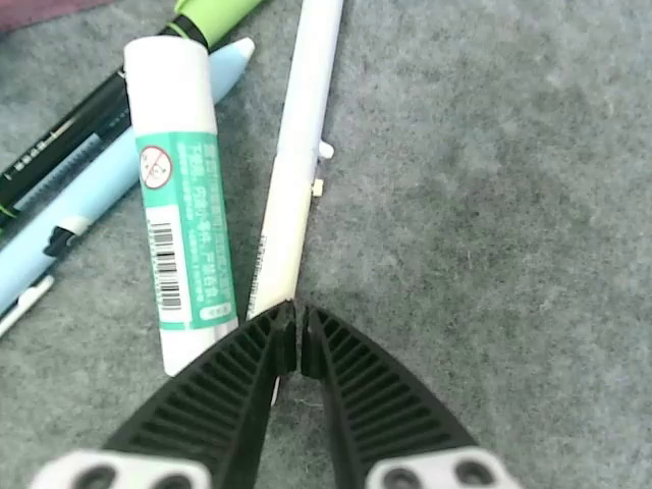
What's the distance from my viewpoint to the white pen at <294, 173>? Answer in centimetres.
=> 13
How far are the white pen at <294, 173> and the glue stick at <184, 204> from each other? Answer in centimetres.
=> 3
Tell me the distance between the camera and the glue stick at <184, 204>. Answer in centimetres.
=> 11
How far is the spot at <71, 263> from the spot at <400, 20>? Answer in centimetres.
=> 12
Quick check: how far is the spot at <351, 286> from the spot at <399, 164>? Answer in centimetres.
=> 4
If you measured straight from the spot at <402, 416> to the spot at <518, 211> with a ruler, what would you get? Answer in centimetres.
=> 8
Identify whichever of the spot at <518, 211> and the spot at <8, 369> lies farther from the camera.
=> spot at <518, 211>
